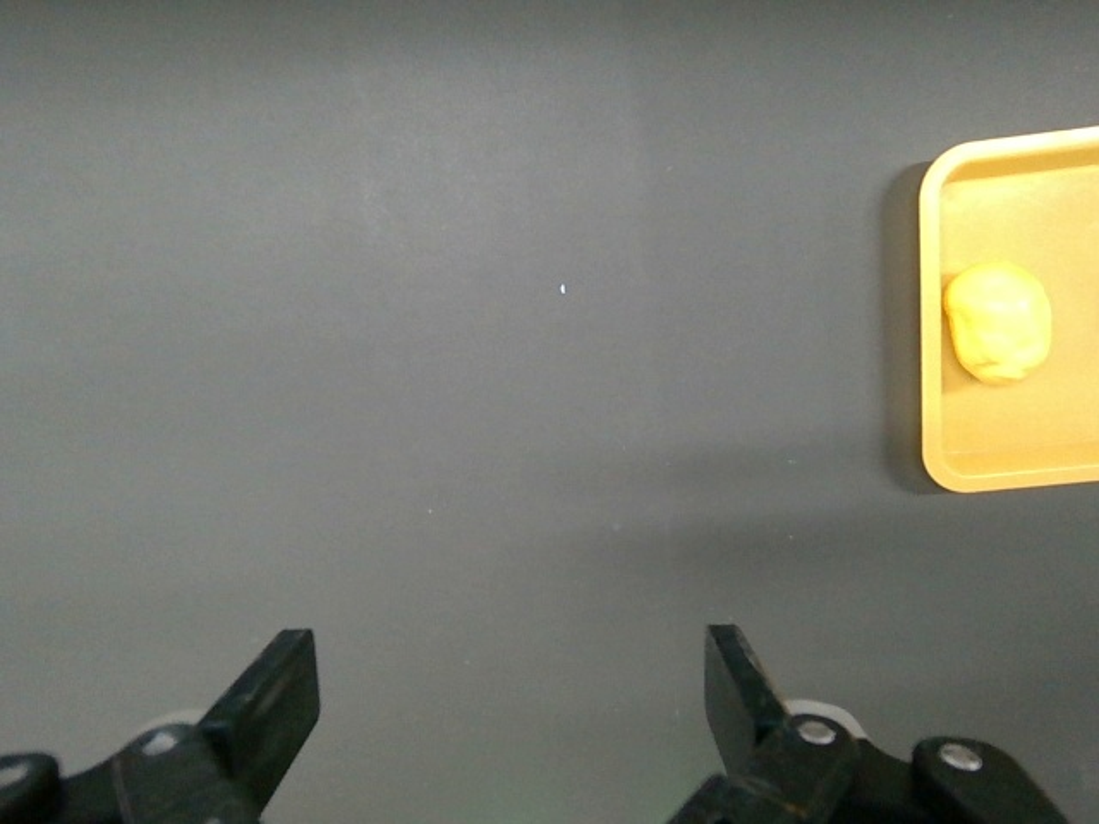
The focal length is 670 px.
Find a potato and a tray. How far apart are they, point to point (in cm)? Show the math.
Potato: pixel (998, 321), depth ≈ 48.0 cm
Tray: pixel (936, 354), depth ≈ 50.2 cm
Gap across the image ≈ 3.9 cm
Depth gap = 50.2 − 48.0 = 2.2 cm
Total distance = √(gap across the image² + depth gap²) = √(3.9² + 2.2²) = 4.5 cm
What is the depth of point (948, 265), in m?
0.51
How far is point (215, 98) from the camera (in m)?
0.51
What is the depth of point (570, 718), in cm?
59.6
